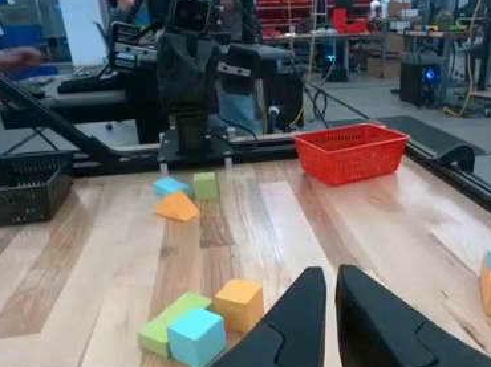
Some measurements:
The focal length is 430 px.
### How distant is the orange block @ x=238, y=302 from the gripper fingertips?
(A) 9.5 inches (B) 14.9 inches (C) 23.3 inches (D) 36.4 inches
(A)

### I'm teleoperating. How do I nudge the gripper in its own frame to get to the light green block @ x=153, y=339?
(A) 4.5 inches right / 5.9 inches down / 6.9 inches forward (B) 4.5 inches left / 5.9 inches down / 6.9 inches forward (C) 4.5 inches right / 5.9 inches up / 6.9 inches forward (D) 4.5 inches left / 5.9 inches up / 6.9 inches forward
(B)

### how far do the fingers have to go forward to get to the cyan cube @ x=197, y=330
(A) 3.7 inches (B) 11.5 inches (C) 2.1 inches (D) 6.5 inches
(D)

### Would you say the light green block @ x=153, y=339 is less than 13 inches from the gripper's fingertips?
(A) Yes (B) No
(A)

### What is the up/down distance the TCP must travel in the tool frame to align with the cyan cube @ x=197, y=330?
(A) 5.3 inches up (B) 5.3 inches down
(B)

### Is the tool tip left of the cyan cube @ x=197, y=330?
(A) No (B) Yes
(A)

